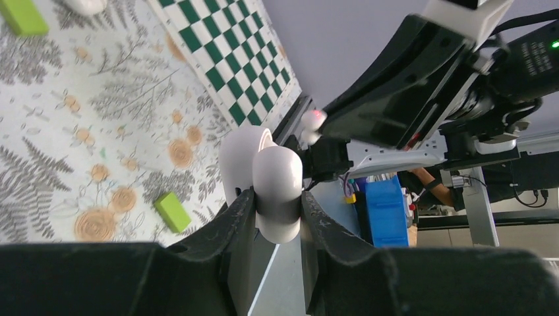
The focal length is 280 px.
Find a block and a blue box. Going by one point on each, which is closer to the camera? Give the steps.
Block: at (167, 204), depth: about 35.6 cm
Blue box: at (383, 191), depth: about 94.9 cm
Compare the depths: 35.6 < 94.9
Closer: block
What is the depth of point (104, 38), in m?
0.338
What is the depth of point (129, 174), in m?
0.333
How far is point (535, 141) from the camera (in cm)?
72.2
